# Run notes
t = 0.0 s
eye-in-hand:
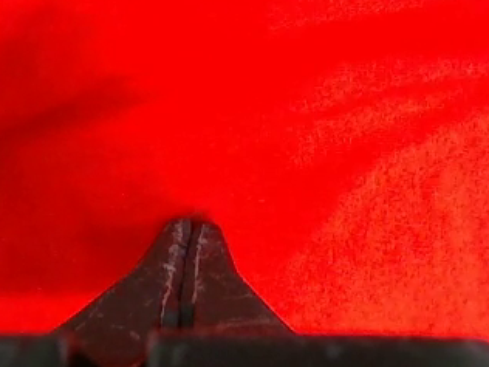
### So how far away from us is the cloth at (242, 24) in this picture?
approximately 12.6 centimetres

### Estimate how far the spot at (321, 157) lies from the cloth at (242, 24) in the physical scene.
approximately 3.7 centimetres

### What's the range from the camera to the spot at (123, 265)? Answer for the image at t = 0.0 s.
approximately 14.9 centimetres

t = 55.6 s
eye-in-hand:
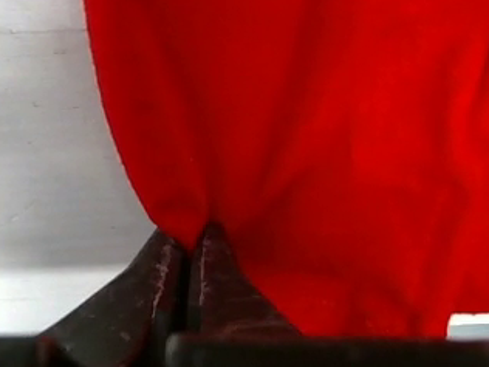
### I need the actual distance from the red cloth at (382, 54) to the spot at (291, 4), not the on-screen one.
approximately 2.1 centimetres

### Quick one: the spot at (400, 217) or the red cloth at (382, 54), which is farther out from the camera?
the spot at (400, 217)

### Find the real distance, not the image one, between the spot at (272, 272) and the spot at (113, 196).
approximately 4.3 centimetres

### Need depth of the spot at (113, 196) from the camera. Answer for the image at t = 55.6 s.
approximately 14.0 centimetres

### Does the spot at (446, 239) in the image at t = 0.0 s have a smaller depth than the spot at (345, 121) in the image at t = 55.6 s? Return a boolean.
false

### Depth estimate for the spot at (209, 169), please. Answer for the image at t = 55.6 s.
approximately 13.2 centimetres

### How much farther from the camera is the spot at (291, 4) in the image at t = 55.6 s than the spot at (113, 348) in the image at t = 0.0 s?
4.2 centimetres

